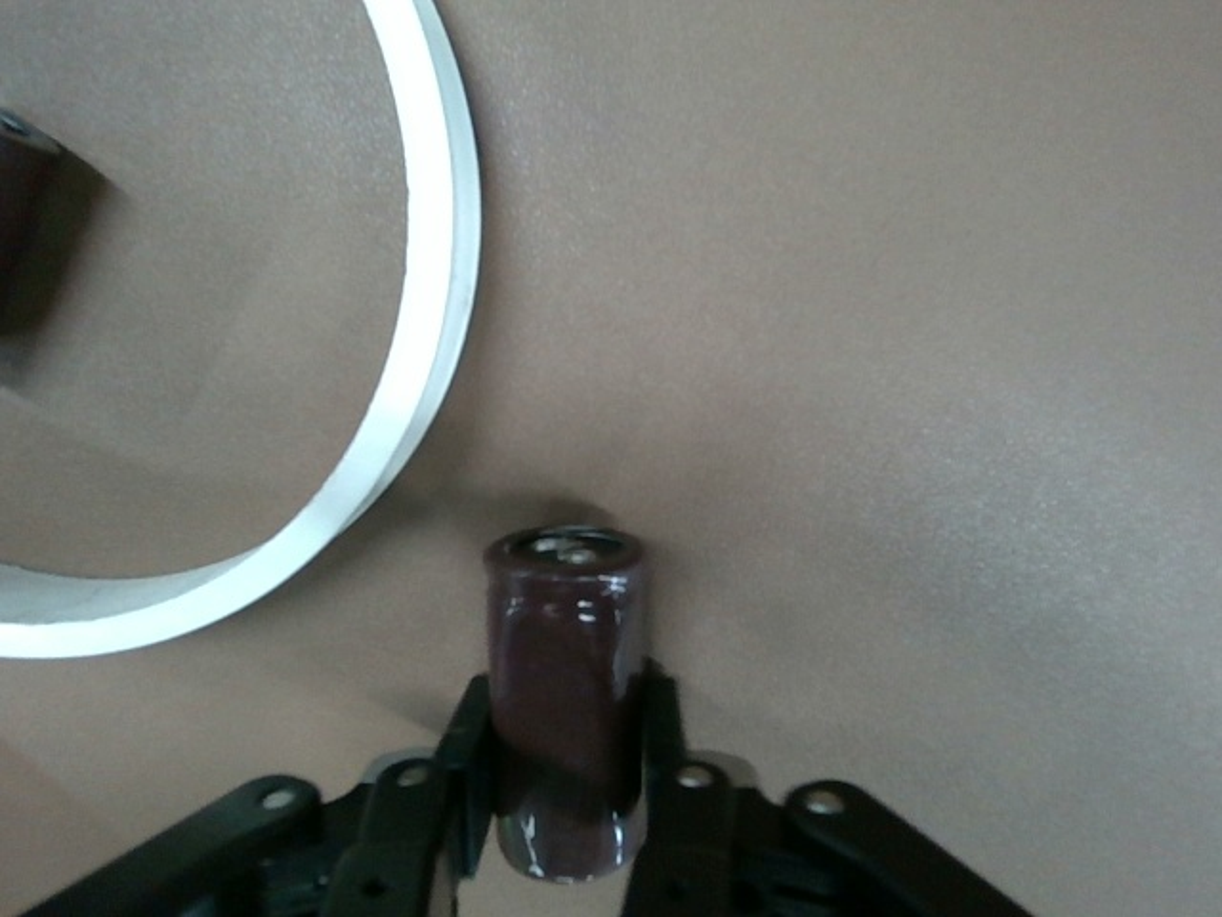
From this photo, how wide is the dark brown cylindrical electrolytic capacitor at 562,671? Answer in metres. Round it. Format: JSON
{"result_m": 0.03}
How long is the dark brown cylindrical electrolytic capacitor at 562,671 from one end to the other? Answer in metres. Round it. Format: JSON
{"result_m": 0.07}
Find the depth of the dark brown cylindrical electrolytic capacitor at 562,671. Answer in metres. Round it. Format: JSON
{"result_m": 0.13}
